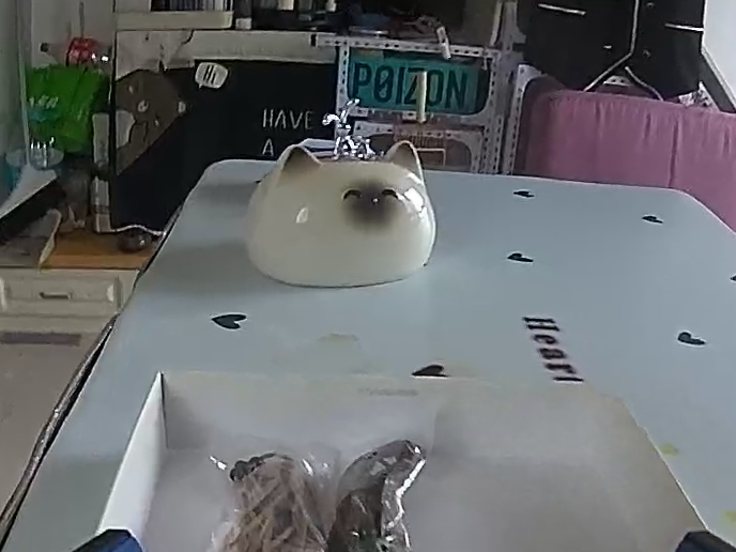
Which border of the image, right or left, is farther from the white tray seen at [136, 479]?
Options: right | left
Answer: right
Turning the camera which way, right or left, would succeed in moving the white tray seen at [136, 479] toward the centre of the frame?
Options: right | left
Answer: left
